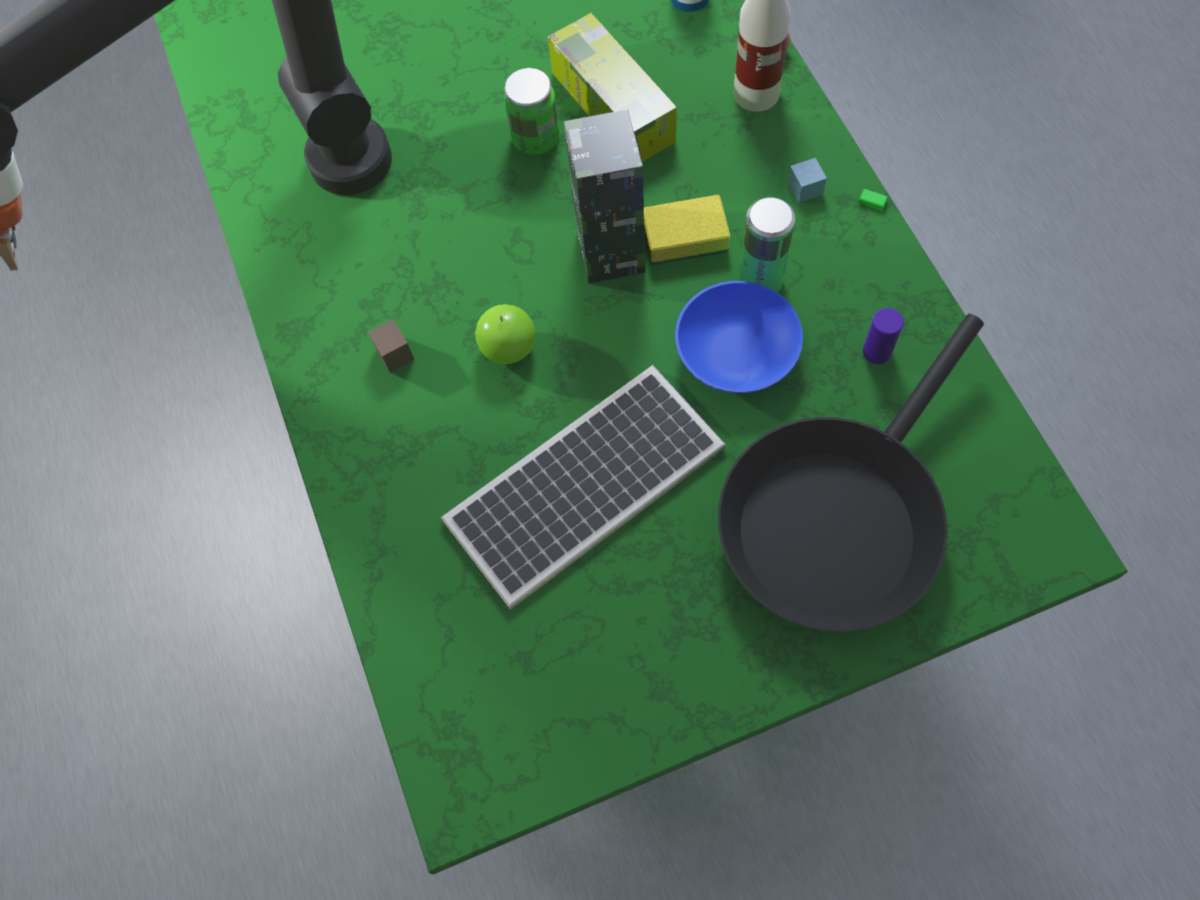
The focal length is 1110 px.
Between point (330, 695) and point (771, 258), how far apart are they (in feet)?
3.343

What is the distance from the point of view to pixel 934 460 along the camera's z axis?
1235 millimetres

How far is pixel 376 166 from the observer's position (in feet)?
4.585

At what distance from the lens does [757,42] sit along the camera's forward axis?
1331mm

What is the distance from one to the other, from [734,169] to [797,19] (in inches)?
41.36

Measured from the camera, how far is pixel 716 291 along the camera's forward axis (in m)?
1.300

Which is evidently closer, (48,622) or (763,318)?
(763,318)

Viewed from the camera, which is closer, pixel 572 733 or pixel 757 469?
pixel 572 733

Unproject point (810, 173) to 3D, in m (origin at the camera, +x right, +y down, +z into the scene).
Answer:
(0.258, -0.339, 1.357)

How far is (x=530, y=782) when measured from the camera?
1119mm

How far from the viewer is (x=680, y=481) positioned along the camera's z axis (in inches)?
48.73

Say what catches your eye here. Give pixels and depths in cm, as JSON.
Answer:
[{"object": "cylinder", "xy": [883, 335], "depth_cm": 122.5}, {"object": "block", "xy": [807, 180], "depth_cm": 135.3}]

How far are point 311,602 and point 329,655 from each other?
97 mm

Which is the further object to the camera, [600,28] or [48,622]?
[48,622]

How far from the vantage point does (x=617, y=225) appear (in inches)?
49.22

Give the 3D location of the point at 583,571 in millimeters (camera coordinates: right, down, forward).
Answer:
(-18, 132, 1205)

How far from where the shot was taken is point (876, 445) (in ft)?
3.980

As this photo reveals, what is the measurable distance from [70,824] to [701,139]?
139.6 centimetres
